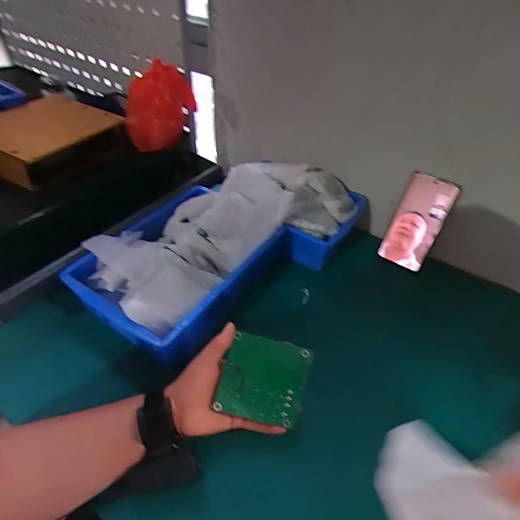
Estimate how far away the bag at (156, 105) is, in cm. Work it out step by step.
Opposite edges: (157, 58), (157, 151)
True span ≈ 17.4 cm
Apparent span = 151 - 58 = 93 px
Focal length ≈ 340 px
Depth = focal length · true span / apparent span = 340 · 17.4 / 93 = 63.6 cm
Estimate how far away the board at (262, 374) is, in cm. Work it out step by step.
Opposite edges: (221, 369), (305, 390)
True span ≈ 9.6 cm
Apparent span = √((305 - 221)² + (390 - 369)²) = 87 px
Depth = focal length · true span / apparent span = 340 · 9.6 / 87 = 37.5 cm
